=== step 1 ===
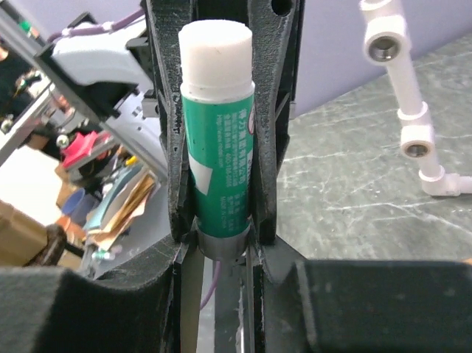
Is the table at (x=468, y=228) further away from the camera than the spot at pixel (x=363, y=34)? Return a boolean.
false

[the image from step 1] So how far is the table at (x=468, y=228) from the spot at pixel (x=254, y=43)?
46.8 centimetres

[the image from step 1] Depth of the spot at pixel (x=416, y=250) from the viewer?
45.5 centimetres

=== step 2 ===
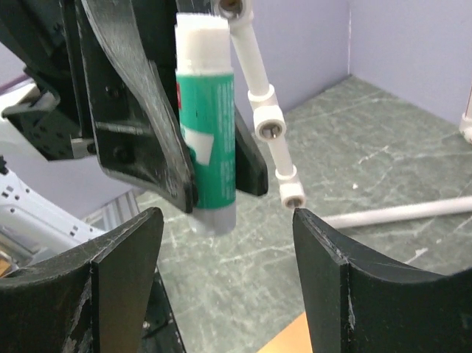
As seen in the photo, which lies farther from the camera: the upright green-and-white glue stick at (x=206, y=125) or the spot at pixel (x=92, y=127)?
the spot at pixel (x=92, y=127)

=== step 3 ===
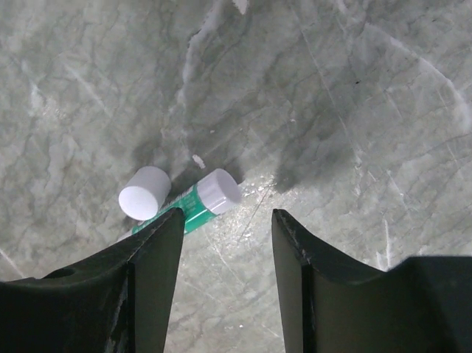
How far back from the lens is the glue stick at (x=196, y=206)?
15.1 centimetres

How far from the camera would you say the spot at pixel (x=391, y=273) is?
3.9 centimetres

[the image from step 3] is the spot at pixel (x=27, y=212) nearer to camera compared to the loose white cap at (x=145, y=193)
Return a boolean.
false

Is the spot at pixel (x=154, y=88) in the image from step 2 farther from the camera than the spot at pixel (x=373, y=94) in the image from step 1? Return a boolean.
false

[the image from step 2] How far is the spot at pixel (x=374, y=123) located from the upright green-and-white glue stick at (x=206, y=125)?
74.9 centimetres

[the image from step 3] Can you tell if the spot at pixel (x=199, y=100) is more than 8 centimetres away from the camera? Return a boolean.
true

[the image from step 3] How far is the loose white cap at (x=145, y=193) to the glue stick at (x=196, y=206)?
2.5 centimetres

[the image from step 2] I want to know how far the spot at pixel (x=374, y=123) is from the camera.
76.2 centimetres

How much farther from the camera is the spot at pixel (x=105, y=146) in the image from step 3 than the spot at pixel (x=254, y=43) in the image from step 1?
5.2 centimetres

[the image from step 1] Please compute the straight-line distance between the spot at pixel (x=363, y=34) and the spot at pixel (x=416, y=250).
47.9 centimetres

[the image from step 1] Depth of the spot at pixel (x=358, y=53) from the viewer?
71.6 centimetres

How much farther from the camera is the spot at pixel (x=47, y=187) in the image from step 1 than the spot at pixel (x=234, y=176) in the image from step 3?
275.4 centimetres

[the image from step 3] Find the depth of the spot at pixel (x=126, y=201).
15.3 centimetres

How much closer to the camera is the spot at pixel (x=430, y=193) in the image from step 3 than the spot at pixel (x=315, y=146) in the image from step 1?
55.0 centimetres

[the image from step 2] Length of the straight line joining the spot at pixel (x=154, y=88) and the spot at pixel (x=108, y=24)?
3.7 centimetres

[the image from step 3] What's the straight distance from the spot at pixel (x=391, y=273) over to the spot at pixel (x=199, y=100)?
12.2 centimetres

